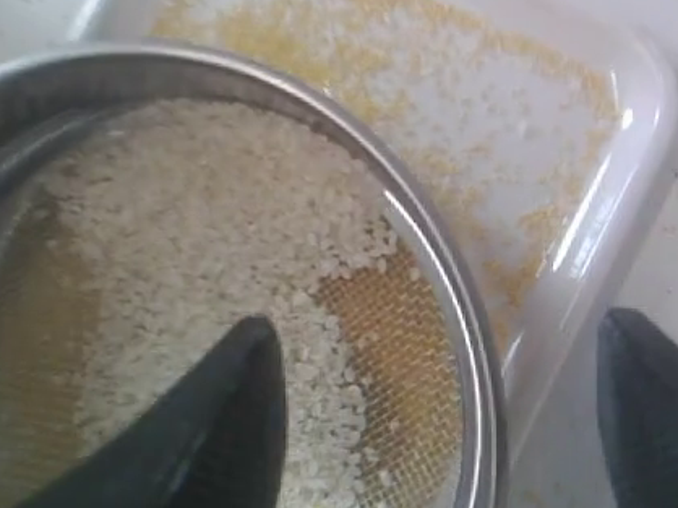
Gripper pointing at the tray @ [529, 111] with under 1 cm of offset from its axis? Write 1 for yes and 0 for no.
0
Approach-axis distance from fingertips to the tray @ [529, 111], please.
14.5 cm or so.
